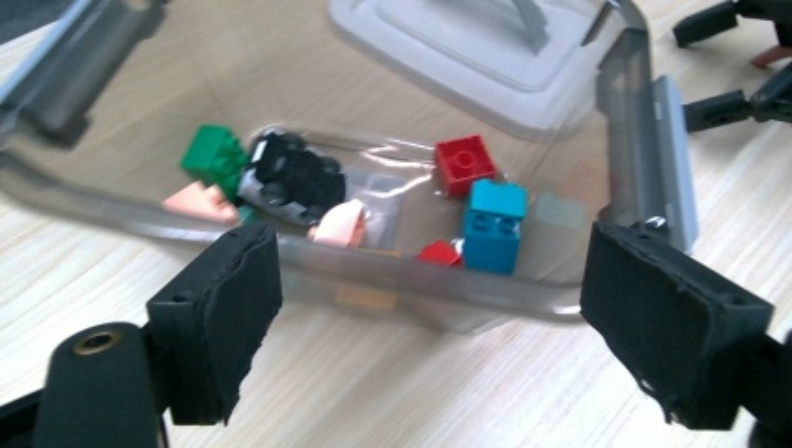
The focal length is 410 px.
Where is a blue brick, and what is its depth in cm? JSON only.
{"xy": [490, 249], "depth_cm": 23.7}
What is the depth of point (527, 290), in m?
0.119
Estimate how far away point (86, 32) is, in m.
0.177
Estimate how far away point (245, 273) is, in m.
0.080
